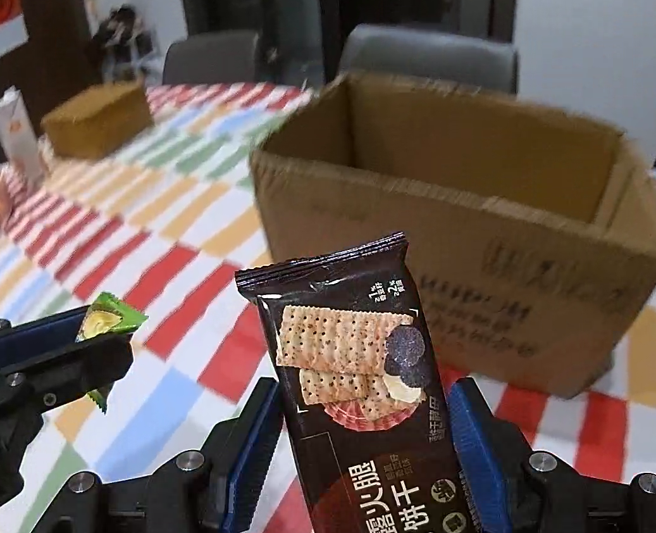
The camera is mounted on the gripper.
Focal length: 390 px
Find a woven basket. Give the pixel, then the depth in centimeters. I can't find the woven basket in this picture.
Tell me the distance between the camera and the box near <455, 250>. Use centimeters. 18.6 cm
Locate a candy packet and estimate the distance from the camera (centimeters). <110, 317>, 13.3 cm
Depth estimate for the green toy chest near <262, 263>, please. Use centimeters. I can't tell, because I don't see any green toy chest.
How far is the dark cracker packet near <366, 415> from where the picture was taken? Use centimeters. 10.8 cm
